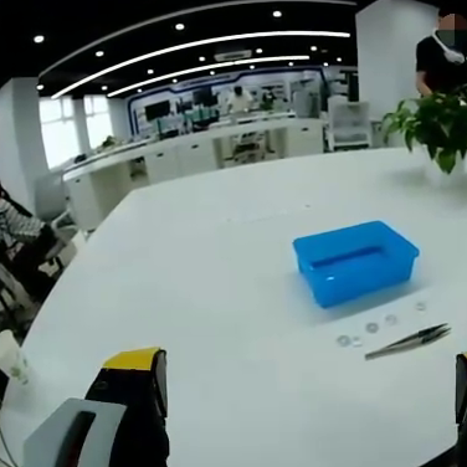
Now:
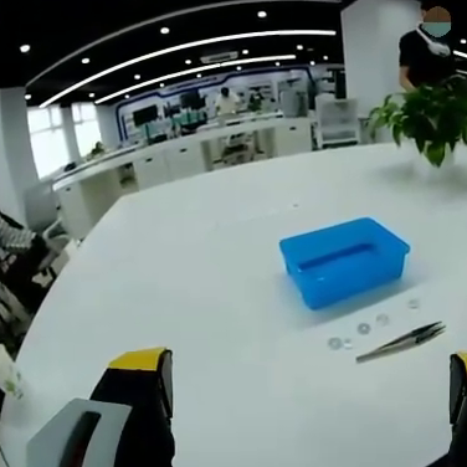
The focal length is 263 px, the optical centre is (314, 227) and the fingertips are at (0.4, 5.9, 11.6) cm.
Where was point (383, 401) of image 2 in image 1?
[389, 398]
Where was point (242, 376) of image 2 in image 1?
[250, 371]
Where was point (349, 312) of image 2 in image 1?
[358, 311]
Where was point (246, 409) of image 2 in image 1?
[253, 402]
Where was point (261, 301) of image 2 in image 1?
[272, 298]
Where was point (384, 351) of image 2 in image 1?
[392, 350]
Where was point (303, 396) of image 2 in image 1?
[311, 391]
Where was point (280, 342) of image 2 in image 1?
[288, 338]
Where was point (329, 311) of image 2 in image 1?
[339, 309]
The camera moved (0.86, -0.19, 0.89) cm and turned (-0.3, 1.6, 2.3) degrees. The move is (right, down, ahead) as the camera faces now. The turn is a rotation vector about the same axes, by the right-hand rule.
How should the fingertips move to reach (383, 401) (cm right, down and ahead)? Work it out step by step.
Same point in image 1: (389, 398)
Lens distortion: too large to triangulate
Depth ≈ 21.6 cm
Right of the camera ≈ 6.9 cm
Down from the camera ≈ 17.5 cm
From the fingertips = (right, down, depth) - fingertips = (6.9, 17.5, 21.6) - (0.4, 5.9, 11.6) = (6.5, 11.6, 10.0) cm
Between the fingers? no
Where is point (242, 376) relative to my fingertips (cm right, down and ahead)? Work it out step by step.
Same point in image 1: (250, 371)
Lens distortion: too large to triangulate
Depth ≈ 25.4 cm
Right of the camera ≈ -8.1 cm
Down from the camera ≈ 16.8 cm
From the fingertips = (right, down, depth) - fingertips = (-8.1, 16.8, 25.4) - (0.4, 5.9, 11.6) = (-8.5, 10.9, 13.8) cm
Between the fingers? no
